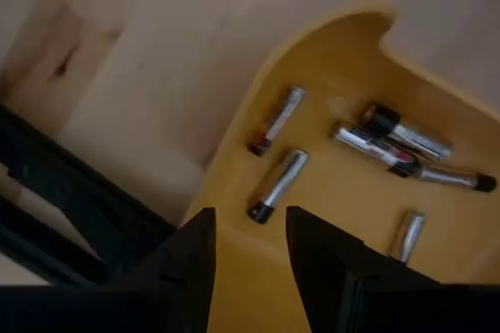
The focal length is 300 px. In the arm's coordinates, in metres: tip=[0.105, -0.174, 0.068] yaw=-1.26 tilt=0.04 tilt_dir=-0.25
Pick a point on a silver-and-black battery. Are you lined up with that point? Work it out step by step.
Silver-and-black battery: at (282, 177)
Where the gripper would land: (234, 165)
Gap right in the image ≈ 0.028 m
Gap up in the image ≈ -0.007 m
Image right, in the arm's axes = (cos(yaw), sin(yaw)) = (cos(-1.26), sin(-1.26)) = (0.306, -0.952)
Image up, in the arm's axes = (-sin(yaw), cos(yaw)) = (0.952, 0.306)
Move = gap right * image right + gap up * image up = 0.028 * (0.306, -0.952) + (-0.007) * (0.952, 0.306) = (0.002, -0.029) m
Goal = tip + move = (0.105, -0.174) + (0.002, -0.029) = (0.107, -0.203) m
Length of the move = sqrt(0.002^2 + (-0.029)^2) = 0.029 m
Lined up (within 0.02 m)? 0.029 >= 0.02, so no
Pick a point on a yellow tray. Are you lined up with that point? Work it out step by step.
Yellow tray: at (348, 72)
Where the gripper would land: (234, 165)
Gap right in the image ≈ 0.057 m
Gap up in the image ≈ 0.051 m
Image right, in the arm's axes = (cos(yaw), sin(yaw)) = (cos(-1.26), sin(-1.26)) = (0.306, -0.952)
Image up, in the arm's axes = (-sin(yaw), cos(yaw)) = (0.952, 0.306)
Move = gap right * image right + gap up * image up = 0.057 * (0.306, -0.952) + 0.051 * (0.952, 0.306) = (0.066, -0.039) m
Goal = tip + move = (0.105, -0.174) + (0.066, -0.039) = (0.171, -0.213) m
Length of the move = sqrt(0.066^2 + (-0.039)^2) = 0.077 m
Lined up (within 0.02 m)? 0.077 >= 0.02, so no
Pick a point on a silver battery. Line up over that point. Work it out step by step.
Silver battery: at (412, 223)
Where the gripper would land: (234, 165)
Gap right in the image ≈ 0.108 m
Gap up in the image ≈ -0.037 m
Image right, in the arm's axes = (cos(yaw), sin(yaw)) = (cos(-1.26), sin(-1.26)) = (0.306, -0.952)
Image up, in the arm's axes = (-sin(yaw), cos(yaw)) = (0.952, 0.306)
Move = gap right * image right + gap up * image up = 0.108 * (0.306, -0.952) + (-0.037) * (0.952, 0.306) = (-0.002, -0.114) m
Goal = tip + move = (0.105, -0.174) + (-0.002, -0.114) = (0.103, -0.288) m
Length of the move = sqrt((-0.002)^2 + (-0.114)^2) = 0.114 m
Lined up to begin with (within 0.02 m)? 0.114 >= 0.02, so no
